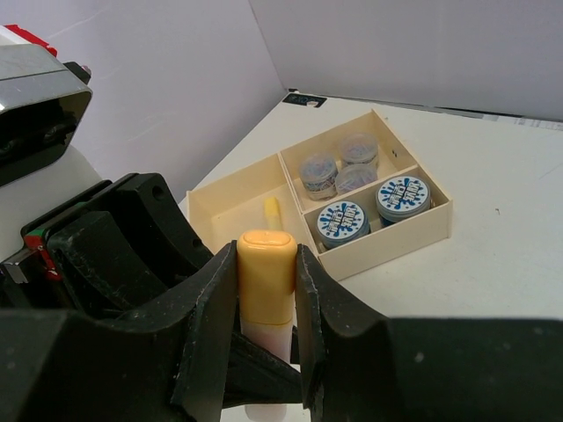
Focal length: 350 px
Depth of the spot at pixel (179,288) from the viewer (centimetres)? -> 9.6 centimetres
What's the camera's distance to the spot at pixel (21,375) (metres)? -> 0.030 metres
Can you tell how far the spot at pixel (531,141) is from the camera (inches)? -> 18.3 inches
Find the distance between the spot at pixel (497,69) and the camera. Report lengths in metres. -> 0.516 metres
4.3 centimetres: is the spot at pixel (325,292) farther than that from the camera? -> yes
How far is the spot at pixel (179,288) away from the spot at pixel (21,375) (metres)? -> 0.066 metres
